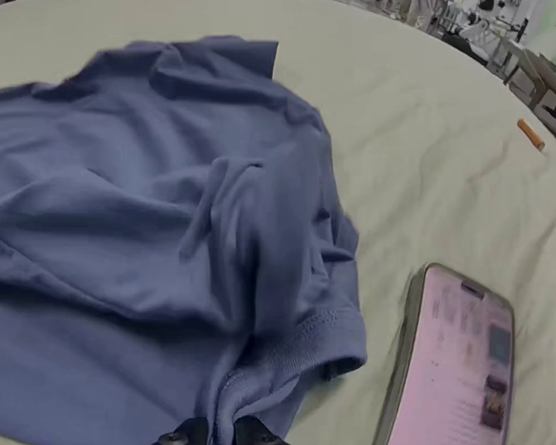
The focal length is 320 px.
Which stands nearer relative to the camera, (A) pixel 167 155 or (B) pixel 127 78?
(A) pixel 167 155

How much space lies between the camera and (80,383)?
80 millimetres

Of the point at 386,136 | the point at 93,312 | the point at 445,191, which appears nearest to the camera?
the point at 93,312

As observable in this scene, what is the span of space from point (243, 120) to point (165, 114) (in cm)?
4.5

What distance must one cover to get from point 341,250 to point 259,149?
0.232 ft

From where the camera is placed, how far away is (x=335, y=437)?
0.383ft

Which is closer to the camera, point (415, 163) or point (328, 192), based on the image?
point (328, 192)

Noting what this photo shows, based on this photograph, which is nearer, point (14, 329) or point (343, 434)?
point (14, 329)

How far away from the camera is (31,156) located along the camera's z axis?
0.138 m

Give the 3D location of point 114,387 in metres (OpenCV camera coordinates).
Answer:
(-0.053, 0.052, 0.083)

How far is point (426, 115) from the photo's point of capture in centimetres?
35.3

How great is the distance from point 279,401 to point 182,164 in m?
0.114

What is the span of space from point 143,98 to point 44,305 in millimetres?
136

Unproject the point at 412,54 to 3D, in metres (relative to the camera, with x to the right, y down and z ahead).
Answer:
(0.279, -0.349, 0.569)

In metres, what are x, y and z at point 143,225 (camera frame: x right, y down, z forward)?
(-0.053, 0.000, 0.119)

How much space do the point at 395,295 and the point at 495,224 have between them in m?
0.156

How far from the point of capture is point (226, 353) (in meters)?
0.095

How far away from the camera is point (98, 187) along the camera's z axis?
119mm

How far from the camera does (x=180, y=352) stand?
94 mm

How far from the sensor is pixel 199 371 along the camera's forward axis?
0.300 ft

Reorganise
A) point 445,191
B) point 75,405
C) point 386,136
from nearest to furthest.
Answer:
point 75,405 < point 445,191 < point 386,136

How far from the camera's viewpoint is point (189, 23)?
42.2cm

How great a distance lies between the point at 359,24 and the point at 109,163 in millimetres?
729
